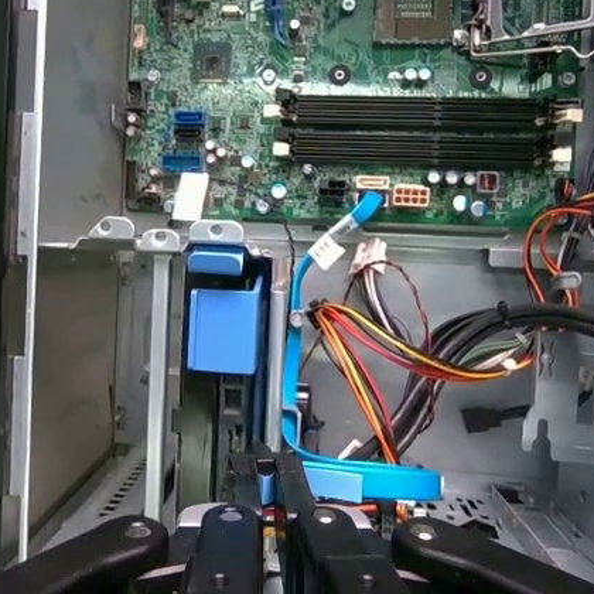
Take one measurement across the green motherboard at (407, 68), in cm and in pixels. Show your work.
Actual span ≈ 24.3 cm
Opposite edges: (130, 64), (578, 72)
Span in the image = sqrt((578 - 130)^2 + (72 - 64)^2) = 448 px
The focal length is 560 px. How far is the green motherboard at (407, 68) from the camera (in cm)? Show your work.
Distance from the camera = focal length * actual span / span in the image = 560 * 24.3 / 448 = 30.4 cm
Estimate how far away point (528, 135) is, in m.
0.291
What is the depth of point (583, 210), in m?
0.262
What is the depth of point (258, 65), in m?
0.313
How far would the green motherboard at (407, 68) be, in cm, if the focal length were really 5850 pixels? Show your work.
Distance from the camera = focal length * actual span / span in the image = 5850 * 24.3 / 448 = 317.3 cm
